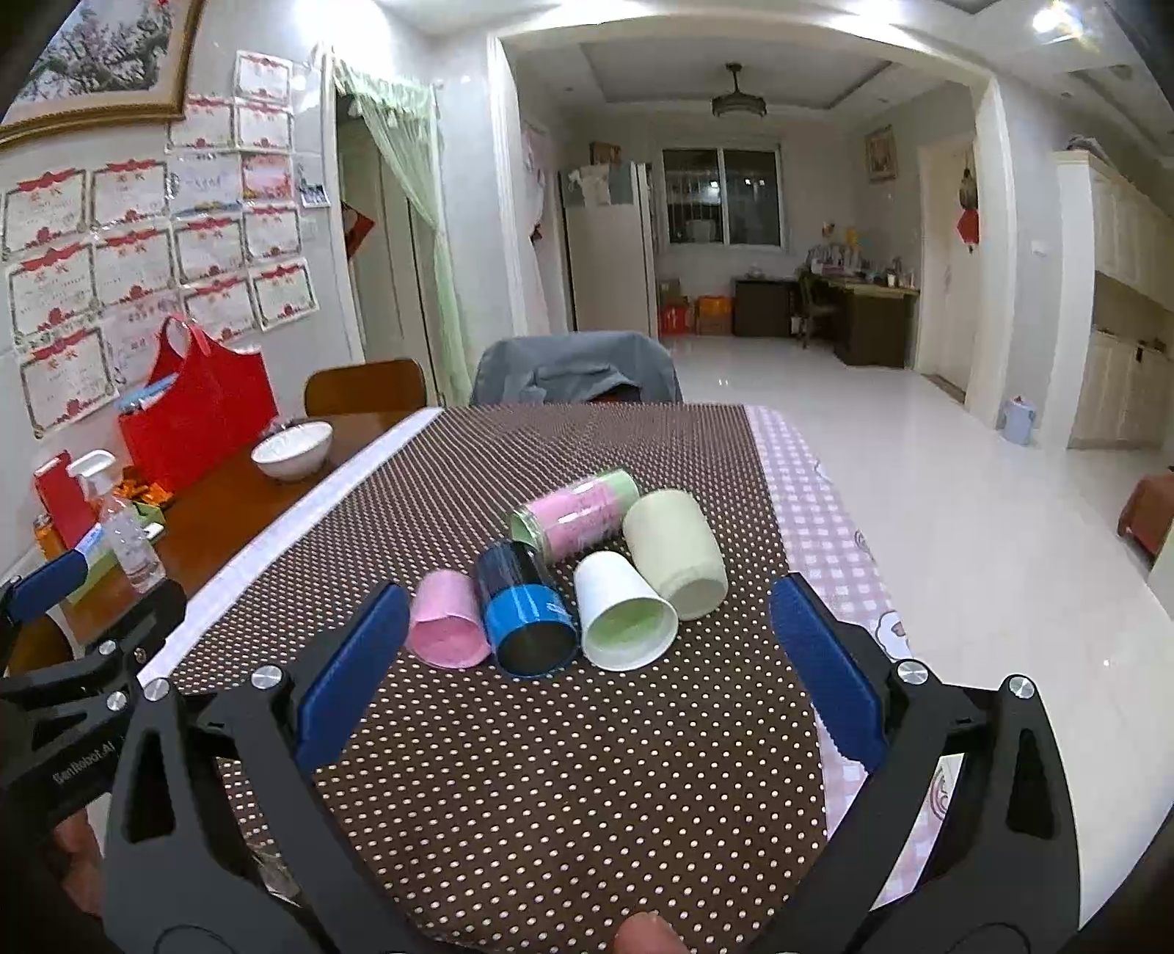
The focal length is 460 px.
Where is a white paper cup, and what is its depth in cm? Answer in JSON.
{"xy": [629, 627], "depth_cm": 33.3}
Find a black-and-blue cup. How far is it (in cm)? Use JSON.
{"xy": [532, 630], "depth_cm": 30.6}
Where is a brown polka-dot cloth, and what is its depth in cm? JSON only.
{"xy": [523, 816], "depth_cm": 21.7}
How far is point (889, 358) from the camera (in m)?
3.313
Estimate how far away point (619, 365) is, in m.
1.073
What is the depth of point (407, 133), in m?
1.688
